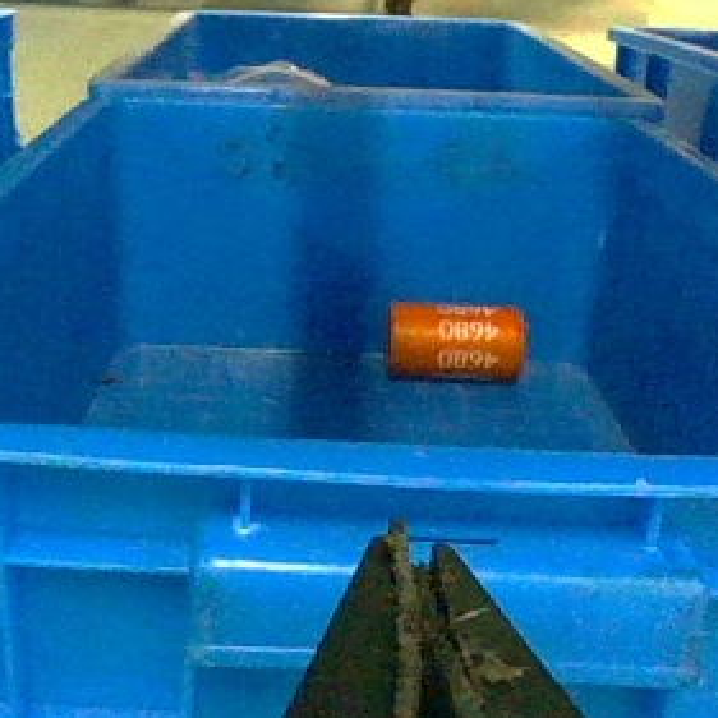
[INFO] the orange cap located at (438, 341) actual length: 7.8 centimetres
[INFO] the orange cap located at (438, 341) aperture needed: 4.3 centimetres
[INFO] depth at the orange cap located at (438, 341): 59.1 centimetres
